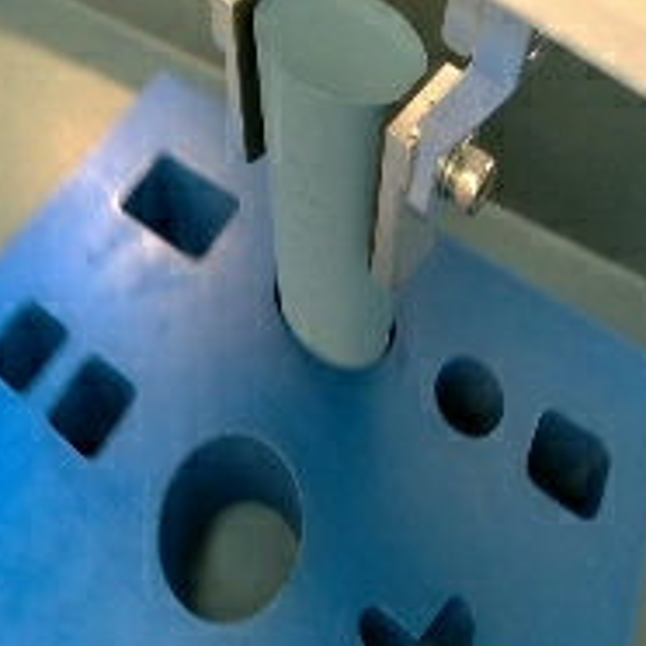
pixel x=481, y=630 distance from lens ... 151 mm.
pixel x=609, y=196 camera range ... 246 mm.
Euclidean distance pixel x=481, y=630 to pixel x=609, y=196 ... 166 mm.
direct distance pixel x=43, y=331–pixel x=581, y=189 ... 234 mm.
